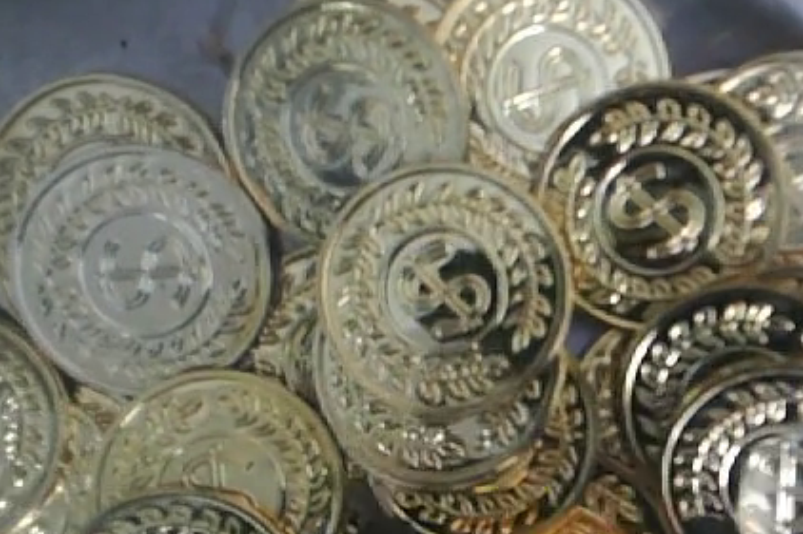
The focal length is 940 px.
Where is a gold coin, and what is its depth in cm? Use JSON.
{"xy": [233, 432], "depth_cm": 13.1}
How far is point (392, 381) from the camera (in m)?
0.130
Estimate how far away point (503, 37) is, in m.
0.130
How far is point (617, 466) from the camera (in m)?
0.132
